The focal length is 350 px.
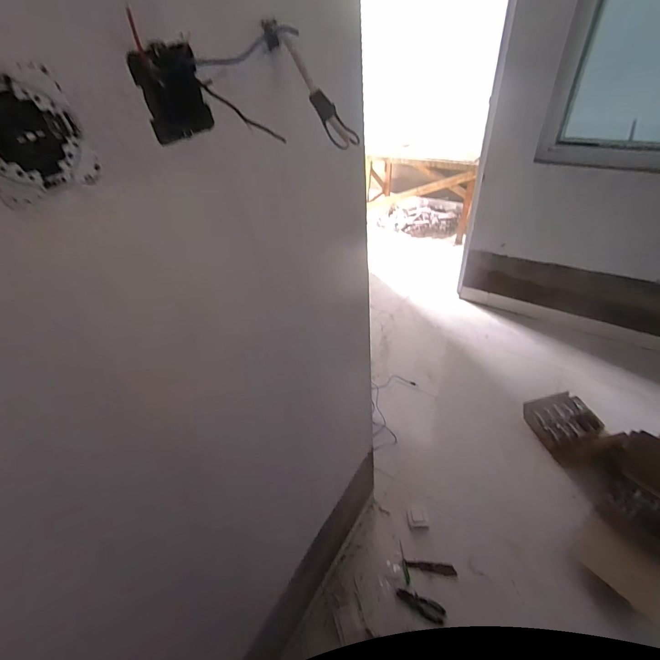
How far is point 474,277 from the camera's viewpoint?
7.189 feet

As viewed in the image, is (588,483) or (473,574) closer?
(473,574)

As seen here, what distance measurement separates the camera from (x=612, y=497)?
137.1 cm

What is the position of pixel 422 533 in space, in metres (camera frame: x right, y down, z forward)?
(0.363, 0.795, 1.376)

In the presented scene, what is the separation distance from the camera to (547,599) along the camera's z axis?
1226 mm

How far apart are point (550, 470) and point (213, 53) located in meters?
1.764

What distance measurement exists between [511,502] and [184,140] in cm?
167.0

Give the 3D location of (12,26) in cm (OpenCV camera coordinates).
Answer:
(-19.2, -18.4, 21.2)

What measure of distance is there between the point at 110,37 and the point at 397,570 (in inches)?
59.42

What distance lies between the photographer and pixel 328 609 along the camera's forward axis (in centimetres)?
119.6

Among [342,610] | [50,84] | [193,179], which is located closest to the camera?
[50,84]

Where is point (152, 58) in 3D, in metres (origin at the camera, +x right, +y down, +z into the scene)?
(-0.141, -0.216, 0.279)

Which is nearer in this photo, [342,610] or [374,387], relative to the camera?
[342,610]

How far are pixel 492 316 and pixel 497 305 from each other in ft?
0.261

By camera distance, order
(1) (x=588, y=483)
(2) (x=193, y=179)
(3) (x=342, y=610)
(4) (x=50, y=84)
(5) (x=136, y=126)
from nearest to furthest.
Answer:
(4) (x=50, y=84) → (5) (x=136, y=126) → (2) (x=193, y=179) → (3) (x=342, y=610) → (1) (x=588, y=483)

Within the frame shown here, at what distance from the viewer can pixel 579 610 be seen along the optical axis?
3.955 feet

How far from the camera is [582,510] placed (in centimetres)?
138.7

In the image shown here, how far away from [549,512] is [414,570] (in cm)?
60.1

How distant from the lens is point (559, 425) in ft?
5.112

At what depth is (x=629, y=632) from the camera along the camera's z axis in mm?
1092

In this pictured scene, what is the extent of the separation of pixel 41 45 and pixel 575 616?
1.822 meters

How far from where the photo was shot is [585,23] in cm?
131.9
